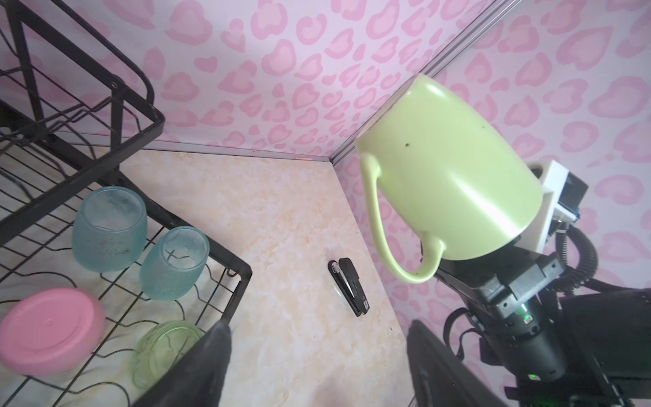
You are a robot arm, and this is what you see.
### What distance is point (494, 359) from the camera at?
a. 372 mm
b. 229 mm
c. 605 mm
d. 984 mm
b. 229 mm

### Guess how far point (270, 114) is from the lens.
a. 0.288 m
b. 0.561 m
b. 0.561 m

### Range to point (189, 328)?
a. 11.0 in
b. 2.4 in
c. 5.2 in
a. 11.0 in

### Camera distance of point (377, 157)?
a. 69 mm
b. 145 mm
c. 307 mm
b. 145 mm

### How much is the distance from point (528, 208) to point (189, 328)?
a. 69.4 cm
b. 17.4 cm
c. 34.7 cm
c. 34.7 cm

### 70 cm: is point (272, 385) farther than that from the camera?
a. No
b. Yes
a. No

